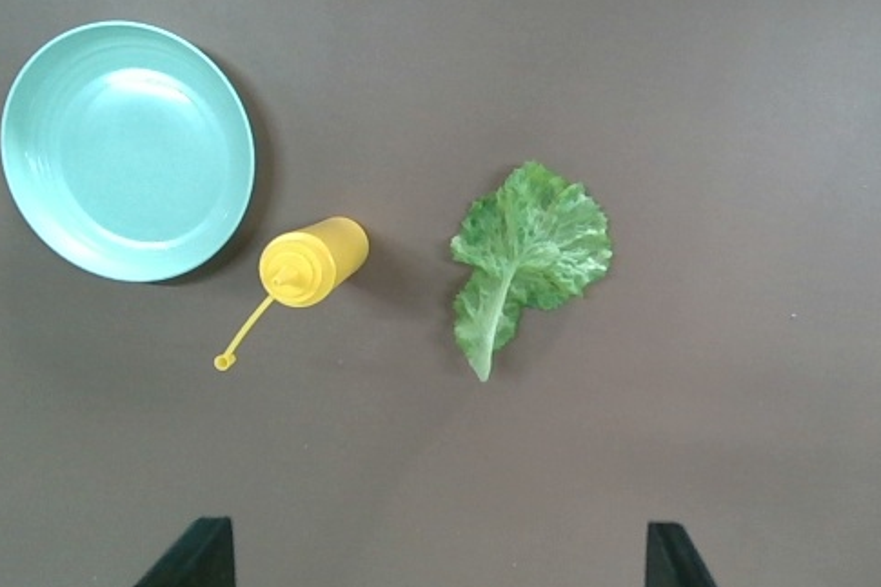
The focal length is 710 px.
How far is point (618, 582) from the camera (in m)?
0.62
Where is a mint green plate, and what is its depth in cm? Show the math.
Position in the image: (128, 148)
Opposite edges: (128, 22), (128, 280)
Span in the image = 280 − 22 = 258 px
Actual span ≈ 19.9 cm
Distance = focal length × actual span ÷ span in the image = 710 × 19.9 ÷ 258 = 54.8 cm
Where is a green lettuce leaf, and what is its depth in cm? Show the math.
Position in the image: (534, 238)
Opposite edges: (457, 311), (588, 196)
Span in the image = √((588 − 457)² + (311 − 196)²) = 174 px
Actual span ≈ 13.9 cm
Distance = focal length × actual span ÷ span in the image = 710 × 13.9 ÷ 174 = 56.7 cm
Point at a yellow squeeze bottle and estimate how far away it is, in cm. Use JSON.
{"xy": [304, 262], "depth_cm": 42.9}
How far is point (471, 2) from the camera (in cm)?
54.4
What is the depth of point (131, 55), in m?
0.54
